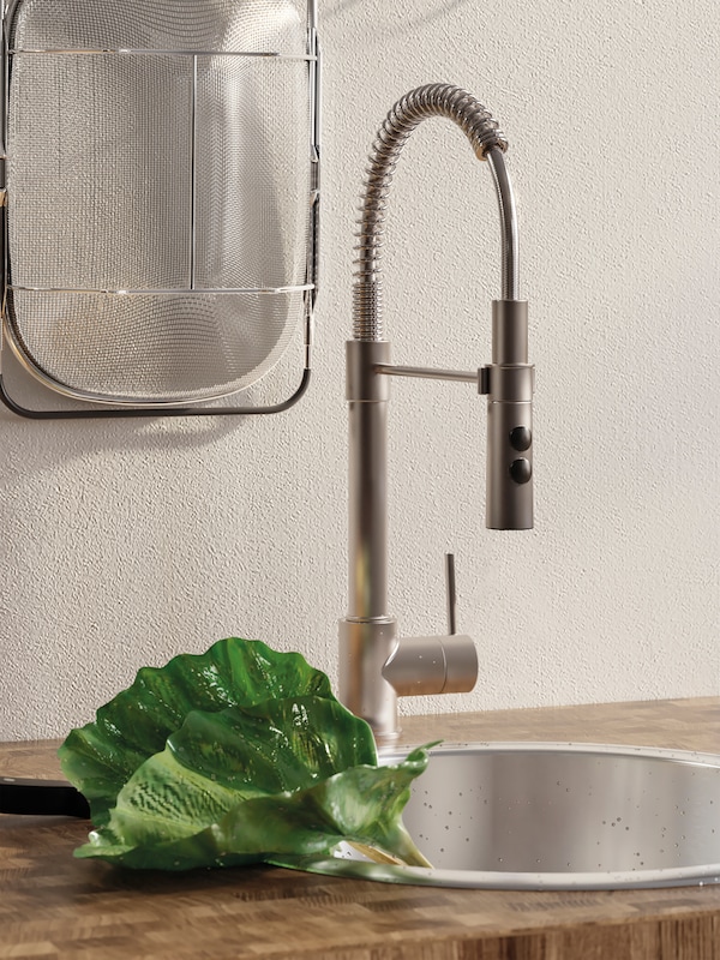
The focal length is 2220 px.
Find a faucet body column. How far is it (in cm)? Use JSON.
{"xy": [369, 545], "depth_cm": 165.4}
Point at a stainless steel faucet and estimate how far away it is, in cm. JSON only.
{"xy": [369, 420], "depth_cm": 165.3}
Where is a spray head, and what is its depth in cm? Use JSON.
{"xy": [510, 420], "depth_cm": 154.6}
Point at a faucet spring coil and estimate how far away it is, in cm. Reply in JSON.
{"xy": [384, 173], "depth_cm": 164.0}
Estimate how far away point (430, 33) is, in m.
1.766
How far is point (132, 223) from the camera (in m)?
1.677
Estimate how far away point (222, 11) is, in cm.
168.9
